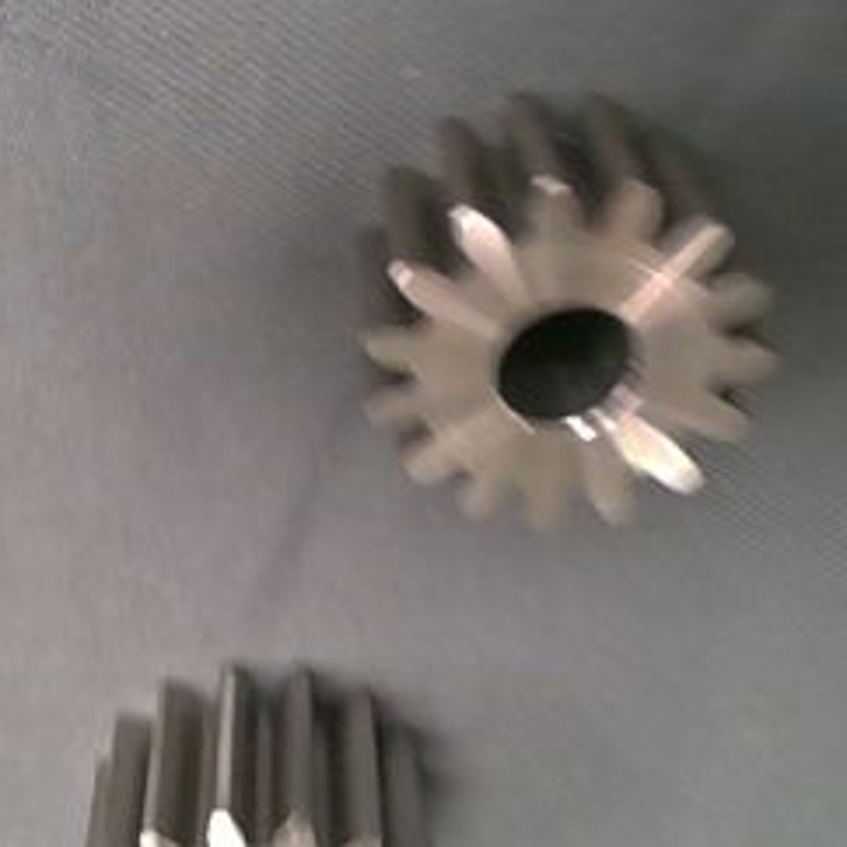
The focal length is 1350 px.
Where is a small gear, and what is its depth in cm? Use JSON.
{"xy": [554, 344], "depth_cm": 14.6}
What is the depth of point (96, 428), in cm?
17.1
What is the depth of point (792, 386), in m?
0.17
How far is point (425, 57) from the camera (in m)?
0.15
